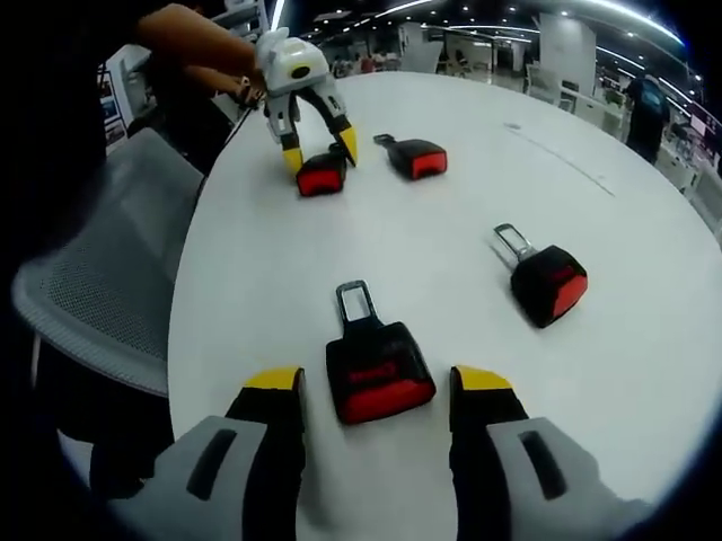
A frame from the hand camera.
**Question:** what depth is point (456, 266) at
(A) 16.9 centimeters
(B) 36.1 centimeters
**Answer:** (A)

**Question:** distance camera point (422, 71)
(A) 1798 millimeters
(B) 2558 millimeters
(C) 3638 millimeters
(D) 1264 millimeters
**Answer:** (D)

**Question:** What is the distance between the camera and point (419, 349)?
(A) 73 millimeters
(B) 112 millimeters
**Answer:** (B)

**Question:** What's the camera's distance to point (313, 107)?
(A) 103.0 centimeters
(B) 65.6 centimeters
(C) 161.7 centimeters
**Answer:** (B)

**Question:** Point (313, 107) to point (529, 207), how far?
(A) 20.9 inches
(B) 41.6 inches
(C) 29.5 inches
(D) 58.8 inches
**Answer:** (C)

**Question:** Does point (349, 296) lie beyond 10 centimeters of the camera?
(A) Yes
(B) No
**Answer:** (A)

